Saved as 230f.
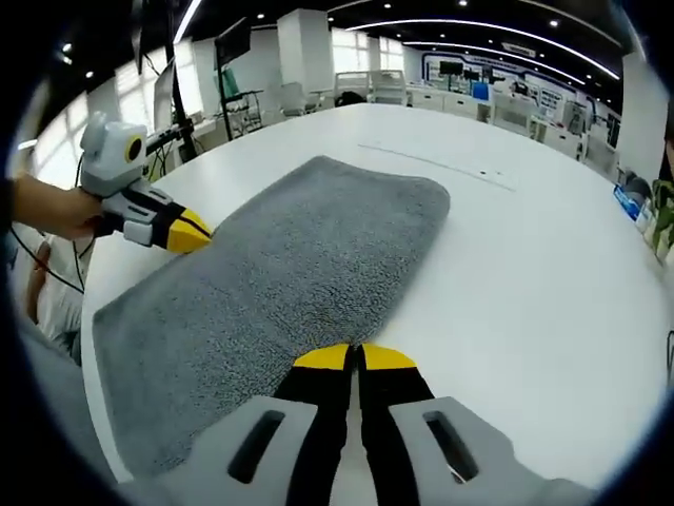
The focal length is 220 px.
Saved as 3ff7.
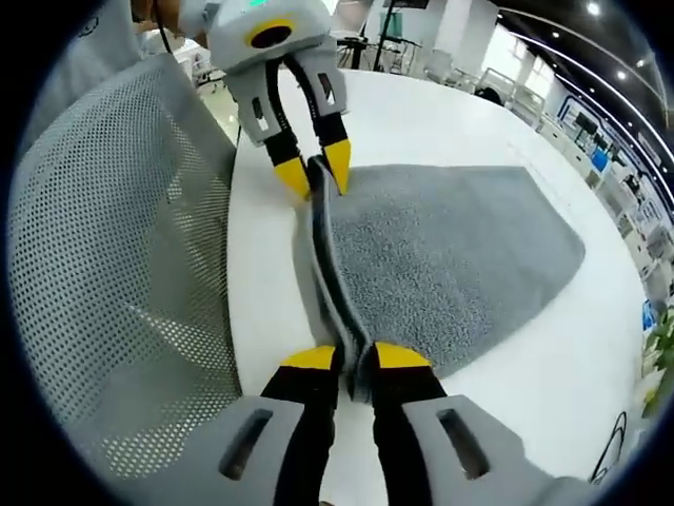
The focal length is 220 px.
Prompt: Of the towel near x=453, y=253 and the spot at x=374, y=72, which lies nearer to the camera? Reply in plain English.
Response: That's the towel near x=453, y=253.

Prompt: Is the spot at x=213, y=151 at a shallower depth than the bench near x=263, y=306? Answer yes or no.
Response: no

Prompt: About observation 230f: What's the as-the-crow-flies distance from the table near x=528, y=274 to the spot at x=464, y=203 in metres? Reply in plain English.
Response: Straight line: 0.113 m.

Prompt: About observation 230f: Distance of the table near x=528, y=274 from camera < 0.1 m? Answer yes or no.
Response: no

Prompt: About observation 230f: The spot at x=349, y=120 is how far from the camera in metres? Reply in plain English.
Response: Depth: 0.599 m.

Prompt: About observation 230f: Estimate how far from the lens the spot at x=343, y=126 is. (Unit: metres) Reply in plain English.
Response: Maybe 0.542 m.

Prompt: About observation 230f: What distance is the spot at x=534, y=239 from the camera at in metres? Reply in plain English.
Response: The camera is 0.180 m from the spot at x=534, y=239.

